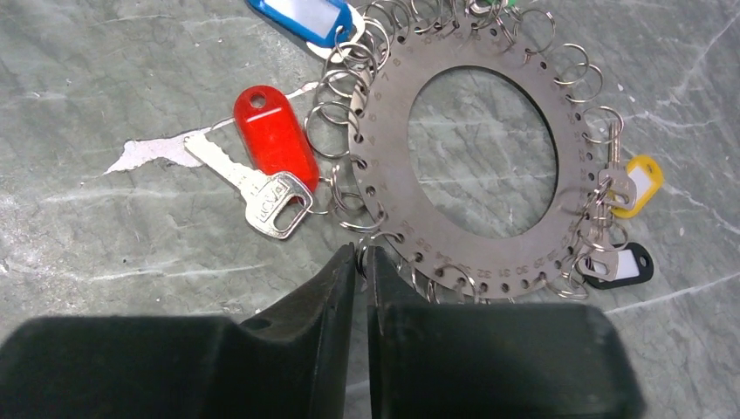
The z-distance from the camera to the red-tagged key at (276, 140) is 148 millimetres.
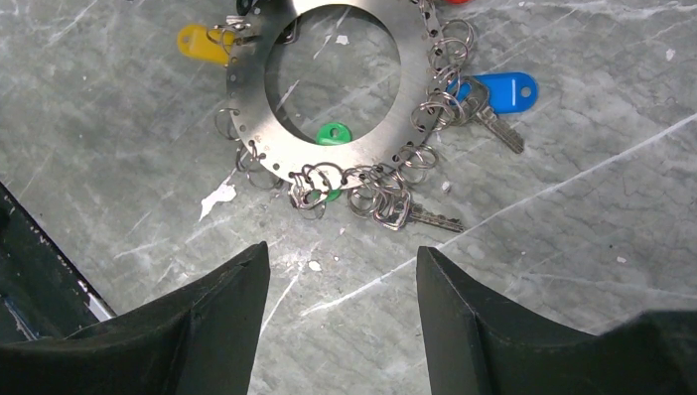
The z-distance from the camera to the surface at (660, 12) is 216 millimetres.
